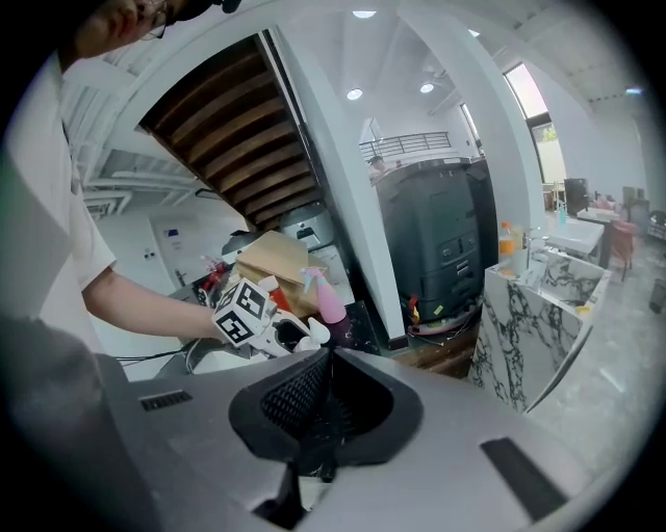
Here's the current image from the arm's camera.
[request] As seen in the photo, which lies farther from the camera: the surface at (339, 288) or the surface at (330, 243)?
[reply] the surface at (330, 243)
[request] Give me the depth of the surface at (466, 187). Answer in m.
[reply] about 0.69 m
[request] Distance from the surface at (317, 197) to the surface at (466, 187)? Answer in m.
[reply] about 2.00 m
[request] Please determine whether the surface at (212, 211) is closer to the camera than the surface at (317, 197). (Y/N)
[reply] N
[request] Report the depth difference of the surface at (357, 262) with respect to the surface at (405, 319). Answer in m.
[reply] about 0.73 m
[request] distance from the surface at (405, 319) to the surface at (330, 243)? Answer in m.
[reply] about 0.96 m
